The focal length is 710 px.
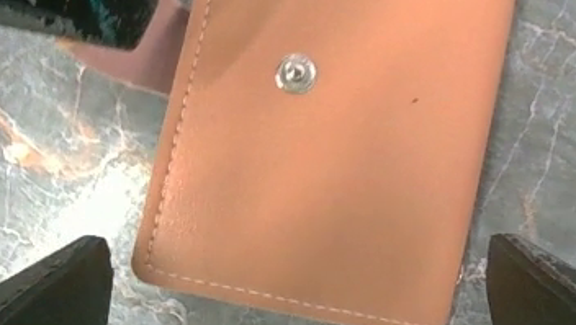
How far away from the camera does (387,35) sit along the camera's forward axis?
0.161 m

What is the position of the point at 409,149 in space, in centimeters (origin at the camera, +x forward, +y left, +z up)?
(16.0, -2.8, 0.3)

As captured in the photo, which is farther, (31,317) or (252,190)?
(252,190)

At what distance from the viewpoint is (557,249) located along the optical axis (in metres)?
0.178

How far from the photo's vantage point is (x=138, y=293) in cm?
18.5

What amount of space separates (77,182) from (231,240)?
0.057 m

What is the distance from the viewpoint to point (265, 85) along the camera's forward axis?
15.7 cm

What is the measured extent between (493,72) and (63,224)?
0.381 ft

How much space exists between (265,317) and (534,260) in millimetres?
80

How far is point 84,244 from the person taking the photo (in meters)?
0.137

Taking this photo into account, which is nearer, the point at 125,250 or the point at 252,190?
the point at 252,190

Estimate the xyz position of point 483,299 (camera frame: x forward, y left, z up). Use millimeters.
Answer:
(178, -50, -35)

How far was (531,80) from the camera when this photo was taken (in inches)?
7.18

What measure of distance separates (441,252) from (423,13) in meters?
0.055

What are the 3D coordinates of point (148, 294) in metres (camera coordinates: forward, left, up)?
(0.184, 0.036, -0.034)

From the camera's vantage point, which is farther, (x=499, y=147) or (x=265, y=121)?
(x=499, y=147)

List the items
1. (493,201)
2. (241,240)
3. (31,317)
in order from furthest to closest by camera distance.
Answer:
(493,201) > (241,240) > (31,317)

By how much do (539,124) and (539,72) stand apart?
0.045 feet

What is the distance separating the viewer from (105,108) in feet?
0.622

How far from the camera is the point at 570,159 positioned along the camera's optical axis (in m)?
0.180

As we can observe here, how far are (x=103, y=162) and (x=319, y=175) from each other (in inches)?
2.53

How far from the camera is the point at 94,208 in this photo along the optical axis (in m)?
0.187

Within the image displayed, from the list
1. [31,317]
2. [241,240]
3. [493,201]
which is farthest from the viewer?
[493,201]
